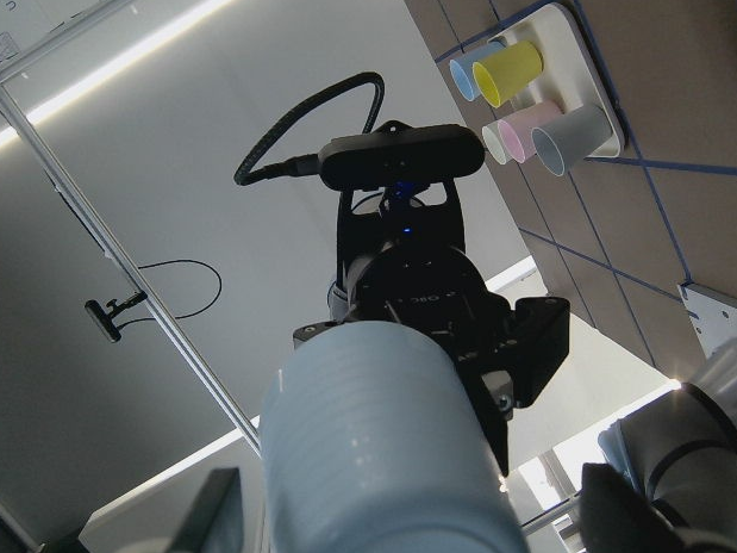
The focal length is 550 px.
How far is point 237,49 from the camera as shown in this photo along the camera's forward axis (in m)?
2.11

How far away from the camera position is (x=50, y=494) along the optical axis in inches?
100.68

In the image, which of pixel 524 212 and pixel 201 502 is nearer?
pixel 201 502

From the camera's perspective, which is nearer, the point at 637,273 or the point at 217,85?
the point at 637,273

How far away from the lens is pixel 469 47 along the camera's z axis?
1.08 m

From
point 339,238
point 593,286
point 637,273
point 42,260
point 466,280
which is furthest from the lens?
point 42,260

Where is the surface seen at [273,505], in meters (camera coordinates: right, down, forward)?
(-0.024, 0.058, 0.139)

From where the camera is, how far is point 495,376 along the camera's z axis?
203 millimetres

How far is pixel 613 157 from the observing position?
0.78 m

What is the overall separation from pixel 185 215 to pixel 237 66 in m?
0.63

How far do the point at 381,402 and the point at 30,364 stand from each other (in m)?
2.68

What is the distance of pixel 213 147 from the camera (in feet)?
7.23

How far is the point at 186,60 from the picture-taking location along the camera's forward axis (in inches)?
83.01

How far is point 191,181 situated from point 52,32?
3.366 ft

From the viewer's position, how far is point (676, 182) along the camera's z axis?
67.2 cm

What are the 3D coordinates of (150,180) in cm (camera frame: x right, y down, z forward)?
(-88.1, -38.8, 222.8)

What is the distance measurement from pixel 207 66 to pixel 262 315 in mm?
1036

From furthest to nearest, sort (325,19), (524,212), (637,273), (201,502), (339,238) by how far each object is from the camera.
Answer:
(325,19) → (524,212) → (637,273) → (339,238) → (201,502)

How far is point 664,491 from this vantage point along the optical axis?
23.33 inches

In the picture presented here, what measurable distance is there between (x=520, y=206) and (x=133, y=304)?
0.98m

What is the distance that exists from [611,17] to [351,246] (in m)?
0.50

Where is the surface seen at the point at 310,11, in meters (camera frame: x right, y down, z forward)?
(-0.221, -1.005, 2.084)

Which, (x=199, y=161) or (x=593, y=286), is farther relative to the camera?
(x=199, y=161)
